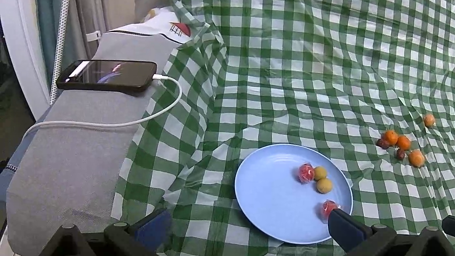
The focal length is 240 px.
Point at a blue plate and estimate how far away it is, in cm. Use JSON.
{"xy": [283, 206], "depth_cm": 37.6}
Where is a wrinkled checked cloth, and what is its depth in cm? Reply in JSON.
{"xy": [322, 46], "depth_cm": 62.1}
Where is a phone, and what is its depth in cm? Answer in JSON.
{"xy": [128, 76], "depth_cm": 30.8}
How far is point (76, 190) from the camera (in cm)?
19.5
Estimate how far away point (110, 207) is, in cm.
20.4
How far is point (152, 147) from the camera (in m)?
0.308
